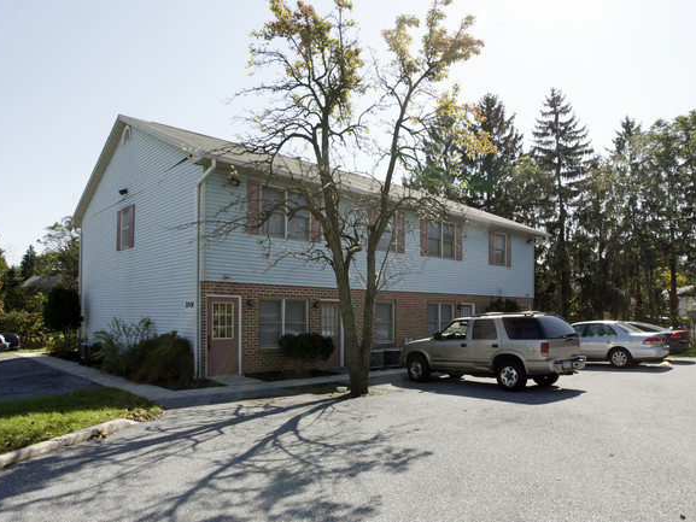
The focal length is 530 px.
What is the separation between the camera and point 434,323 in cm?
2002

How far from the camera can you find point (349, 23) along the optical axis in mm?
11745

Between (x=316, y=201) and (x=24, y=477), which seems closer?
(x=24, y=477)

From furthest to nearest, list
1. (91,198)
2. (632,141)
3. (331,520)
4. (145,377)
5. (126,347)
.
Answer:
(632,141), (91,198), (126,347), (145,377), (331,520)

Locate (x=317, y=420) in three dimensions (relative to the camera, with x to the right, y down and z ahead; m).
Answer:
(-0.49, 2.58, 8.57)

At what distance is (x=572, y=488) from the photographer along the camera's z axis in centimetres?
508

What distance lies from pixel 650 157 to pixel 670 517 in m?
33.0

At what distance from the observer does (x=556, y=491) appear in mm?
5020

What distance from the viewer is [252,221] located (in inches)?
553

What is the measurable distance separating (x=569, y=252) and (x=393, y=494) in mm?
36843

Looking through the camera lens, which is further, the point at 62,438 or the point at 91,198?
the point at 91,198

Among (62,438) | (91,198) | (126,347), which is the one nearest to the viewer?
(62,438)

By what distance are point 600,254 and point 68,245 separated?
1619 inches

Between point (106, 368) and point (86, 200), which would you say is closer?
point (106, 368)

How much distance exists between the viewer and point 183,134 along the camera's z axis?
57.2 ft

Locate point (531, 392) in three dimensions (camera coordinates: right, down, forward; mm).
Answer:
(3935, 2826, 11455)

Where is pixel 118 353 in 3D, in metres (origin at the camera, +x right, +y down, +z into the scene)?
(-6.43, 2.60, 14.71)

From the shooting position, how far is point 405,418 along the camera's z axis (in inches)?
337

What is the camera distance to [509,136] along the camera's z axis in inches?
1669

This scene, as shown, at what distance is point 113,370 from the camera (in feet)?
47.2

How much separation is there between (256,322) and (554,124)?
3413cm

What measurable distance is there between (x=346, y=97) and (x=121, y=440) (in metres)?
8.59

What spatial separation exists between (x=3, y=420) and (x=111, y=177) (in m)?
13.2
